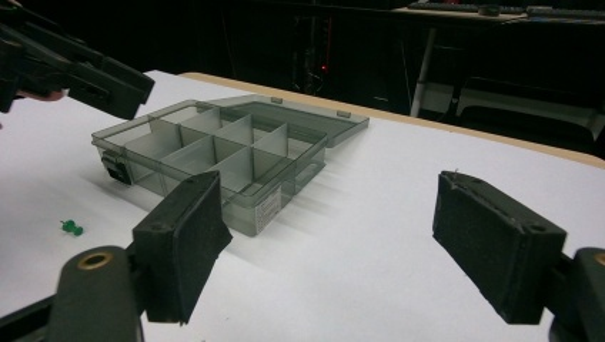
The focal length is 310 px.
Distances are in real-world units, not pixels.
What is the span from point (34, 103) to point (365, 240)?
0.545 metres

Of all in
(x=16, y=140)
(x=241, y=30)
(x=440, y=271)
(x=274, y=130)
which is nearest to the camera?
(x=440, y=271)

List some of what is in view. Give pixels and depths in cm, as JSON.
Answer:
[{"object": "box", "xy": [214, 153], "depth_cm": 31.2}]

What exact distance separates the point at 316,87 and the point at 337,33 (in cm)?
31.0

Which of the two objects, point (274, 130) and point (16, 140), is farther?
point (16, 140)

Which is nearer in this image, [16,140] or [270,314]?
[270,314]

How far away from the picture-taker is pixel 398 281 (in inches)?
8.30

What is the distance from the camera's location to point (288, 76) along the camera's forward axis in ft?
5.911

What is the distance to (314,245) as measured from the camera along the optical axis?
0.237 metres

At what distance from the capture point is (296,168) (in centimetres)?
26.6

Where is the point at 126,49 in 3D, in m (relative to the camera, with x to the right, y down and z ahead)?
(-0.746, -0.517, 1.309)

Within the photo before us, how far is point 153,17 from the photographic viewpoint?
54.68 inches

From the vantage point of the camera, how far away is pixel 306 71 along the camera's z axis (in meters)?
1.764

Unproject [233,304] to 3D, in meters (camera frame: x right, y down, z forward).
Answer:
(-0.043, 0.083, 0.193)

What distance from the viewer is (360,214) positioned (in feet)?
0.890

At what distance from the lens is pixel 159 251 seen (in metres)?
0.063

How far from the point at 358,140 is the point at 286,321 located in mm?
263

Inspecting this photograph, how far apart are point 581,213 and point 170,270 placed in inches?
14.12
